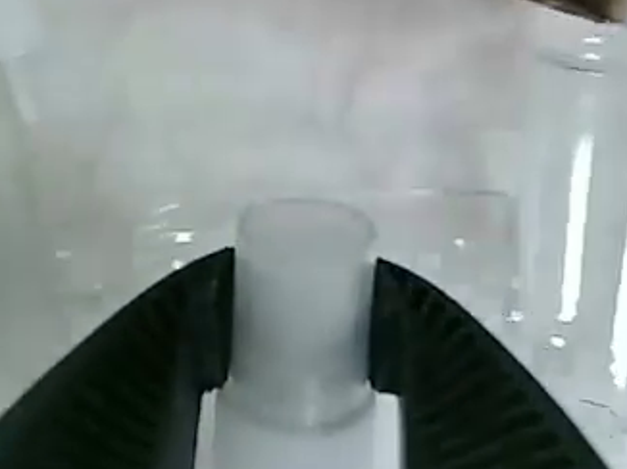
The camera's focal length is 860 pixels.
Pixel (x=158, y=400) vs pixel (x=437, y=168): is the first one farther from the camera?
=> no
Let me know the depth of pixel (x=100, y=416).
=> Depth: 10.0 cm.
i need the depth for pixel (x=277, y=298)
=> About 12.5 cm.
